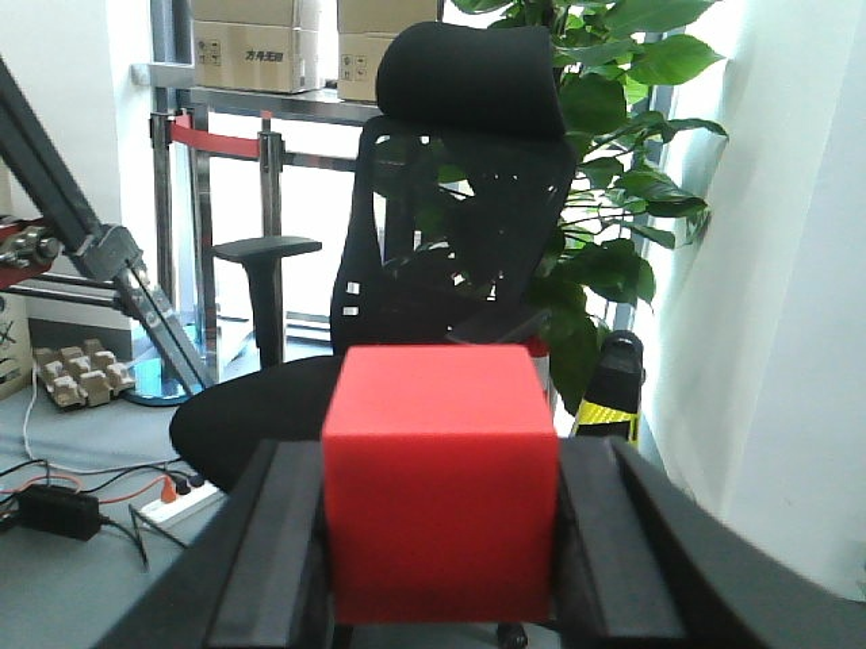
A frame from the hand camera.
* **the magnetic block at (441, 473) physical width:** 31mm
